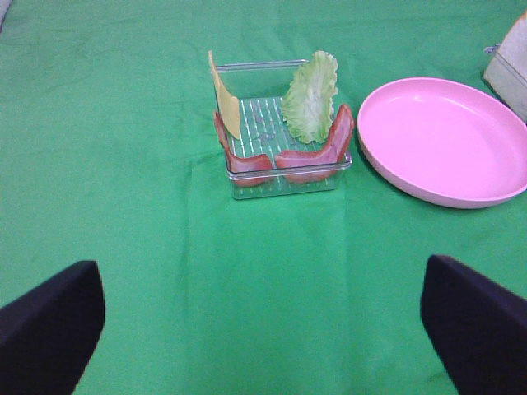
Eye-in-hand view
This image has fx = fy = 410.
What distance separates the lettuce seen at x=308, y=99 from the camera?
49.0 cm, roughly.
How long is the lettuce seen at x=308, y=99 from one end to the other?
Roughly 10.9 cm at its longest.
